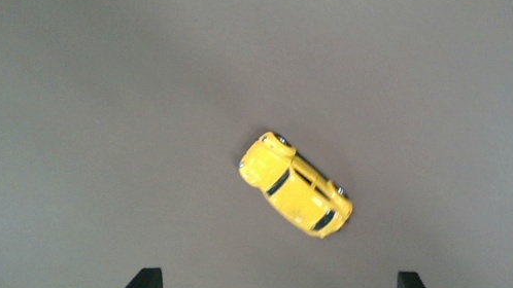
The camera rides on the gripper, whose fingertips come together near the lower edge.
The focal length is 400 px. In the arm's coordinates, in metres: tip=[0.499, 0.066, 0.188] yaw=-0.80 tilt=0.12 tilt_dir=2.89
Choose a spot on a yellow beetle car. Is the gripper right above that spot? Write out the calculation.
Yellow beetle car: at (308, 199)
Spot straight below the gripper: (318, 162)
Gap right in the image ≈ -0.006 m
Gap up in the image ≈ -0.023 m
Image right, in the arm's axes = (cos(yaw), sin(yaw)) = (cos(-0.80), sin(-0.80)) = (0.697, -0.717)
Image up, in the arm's axes = (-sin(yaw), cos(yaw)) = (0.717, 0.697)
Move = gap right * image right + gap up * image up = -0.006 * (0.697, -0.717) + (-0.023) * (0.717, 0.697) = (-0.021, -0.012) m
Goal = tip + move = (0.499, 0.066) + (-0.021, -0.012) = (0.478, 0.054) m
Distance to move = sqrt((-0.021)^2 + (-0.012)^2) = 0.024 m
Lined up (within 0.02 m)? 0.024 >= 0.02, so no
